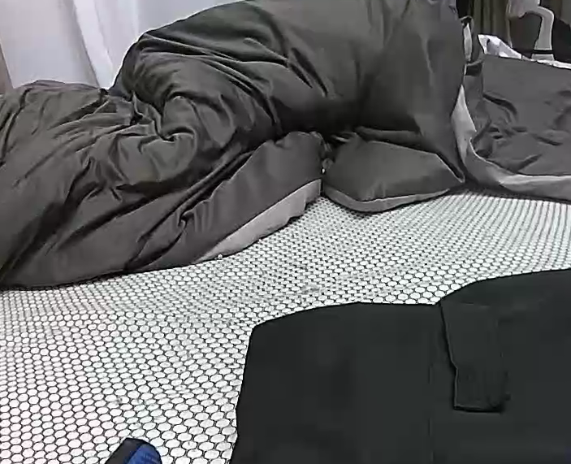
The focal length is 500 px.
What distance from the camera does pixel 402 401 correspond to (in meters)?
0.255

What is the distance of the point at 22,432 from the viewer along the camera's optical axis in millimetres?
295

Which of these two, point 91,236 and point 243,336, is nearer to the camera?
point 243,336

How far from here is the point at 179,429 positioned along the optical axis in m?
0.287

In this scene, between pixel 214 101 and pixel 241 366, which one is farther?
pixel 214 101

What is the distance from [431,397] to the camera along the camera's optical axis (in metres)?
0.255

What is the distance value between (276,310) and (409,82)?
0.482 meters

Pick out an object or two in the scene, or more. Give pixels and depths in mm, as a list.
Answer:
- crumpled grey duvet (157,179): 591 mm

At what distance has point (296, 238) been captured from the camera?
1.940ft

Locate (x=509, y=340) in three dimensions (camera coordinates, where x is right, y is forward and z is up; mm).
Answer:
(140, 288, -67)

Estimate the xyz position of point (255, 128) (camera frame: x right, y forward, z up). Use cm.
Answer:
(-4.5, 70.7, 14.7)

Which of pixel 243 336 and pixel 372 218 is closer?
pixel 243 336

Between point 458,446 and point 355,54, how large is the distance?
680mm

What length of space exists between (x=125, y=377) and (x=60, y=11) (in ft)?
5.228

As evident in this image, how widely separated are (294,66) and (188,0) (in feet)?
3.488

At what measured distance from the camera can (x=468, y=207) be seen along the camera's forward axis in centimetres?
65.0

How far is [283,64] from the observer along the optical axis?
2.553 feet

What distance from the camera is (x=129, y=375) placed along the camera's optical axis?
1.162 feet
